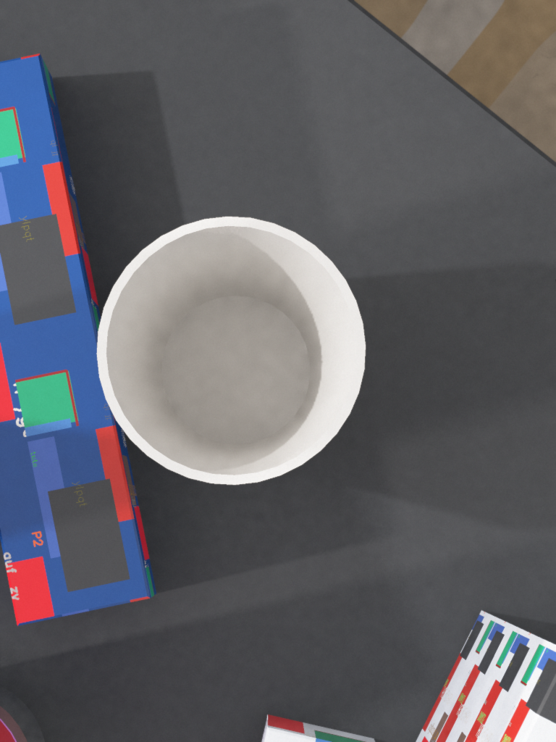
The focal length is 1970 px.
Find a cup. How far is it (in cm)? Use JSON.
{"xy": [231, 350], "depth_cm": 71.7}
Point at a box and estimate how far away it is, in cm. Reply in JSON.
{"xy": [56, 382], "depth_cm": 68.1}
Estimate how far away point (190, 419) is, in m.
0.71
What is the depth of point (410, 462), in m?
0.72
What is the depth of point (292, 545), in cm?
71.6
